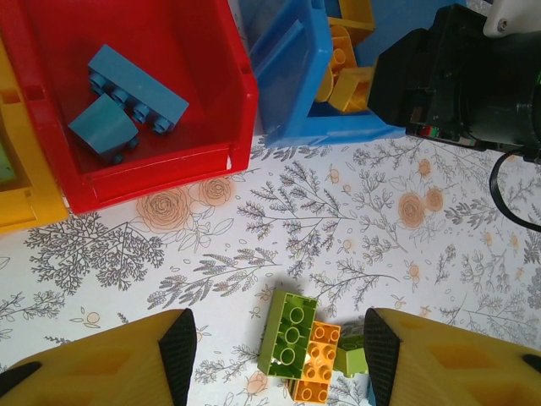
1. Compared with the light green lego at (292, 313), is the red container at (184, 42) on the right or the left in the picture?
Left.
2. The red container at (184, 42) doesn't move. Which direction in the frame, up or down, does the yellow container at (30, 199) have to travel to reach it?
Up.
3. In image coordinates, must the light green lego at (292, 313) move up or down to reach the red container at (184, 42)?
Up.
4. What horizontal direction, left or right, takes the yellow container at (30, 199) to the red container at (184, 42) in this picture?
Right.
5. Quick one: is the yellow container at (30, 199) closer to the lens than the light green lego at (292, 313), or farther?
Closer.
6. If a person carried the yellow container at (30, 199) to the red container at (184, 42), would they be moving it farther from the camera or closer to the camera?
Farther.
